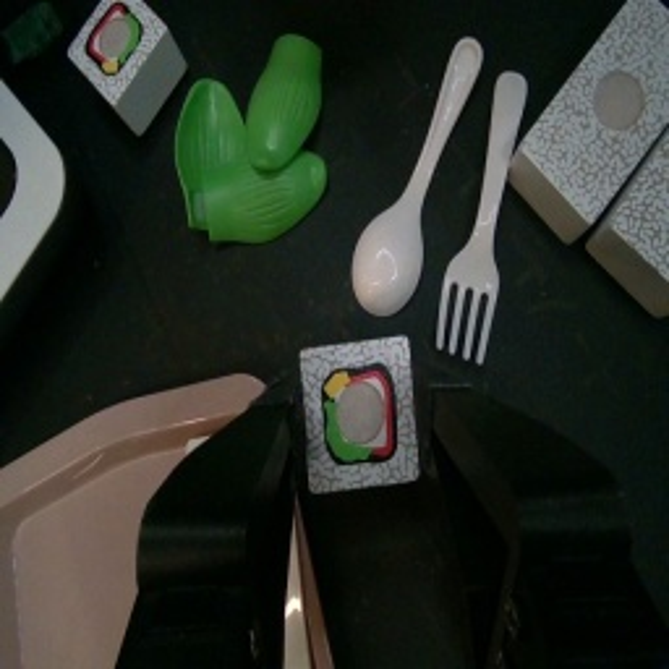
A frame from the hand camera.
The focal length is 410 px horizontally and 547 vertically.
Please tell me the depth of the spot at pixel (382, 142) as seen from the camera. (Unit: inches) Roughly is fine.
8 inches.

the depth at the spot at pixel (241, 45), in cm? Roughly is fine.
22 centimeters.

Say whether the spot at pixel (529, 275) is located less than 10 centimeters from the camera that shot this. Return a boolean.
False

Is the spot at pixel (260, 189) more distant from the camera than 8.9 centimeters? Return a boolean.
True

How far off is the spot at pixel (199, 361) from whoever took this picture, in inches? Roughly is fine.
8 inches.

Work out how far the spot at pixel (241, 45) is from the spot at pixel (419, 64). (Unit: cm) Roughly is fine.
10 centimeters.

